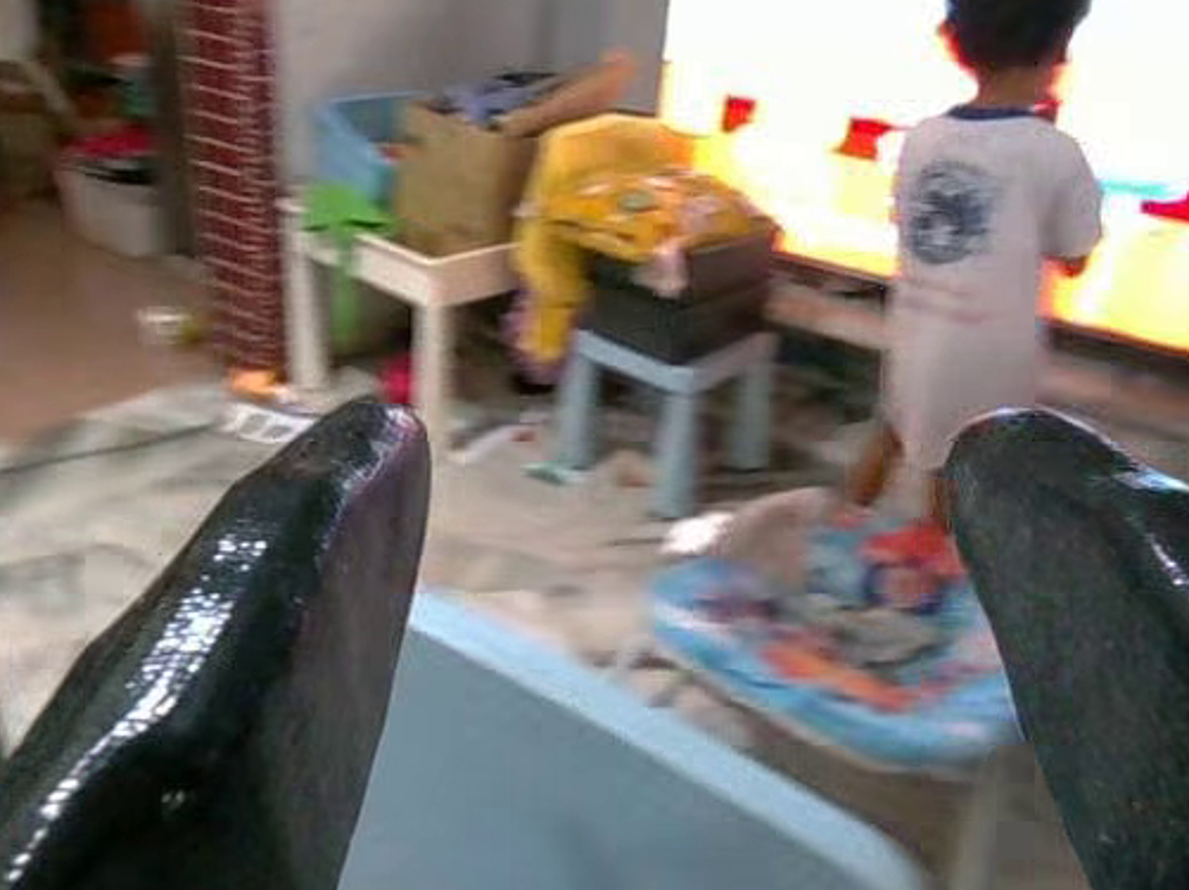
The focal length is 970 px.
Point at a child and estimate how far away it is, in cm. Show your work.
Location: (1000, 200)
Edges: (901, 225), (1088, 255)
Apparent span = √((1088 - 901)² + (255 - 225)²) = 189 px
Actual span ≈ 22.2 cm
Depth = focal length × actual span / apparent span = 970 × 22.2 / 189 = 113.9 cm
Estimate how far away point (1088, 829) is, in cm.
7.6
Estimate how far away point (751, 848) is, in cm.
36.2
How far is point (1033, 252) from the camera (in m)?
1.153
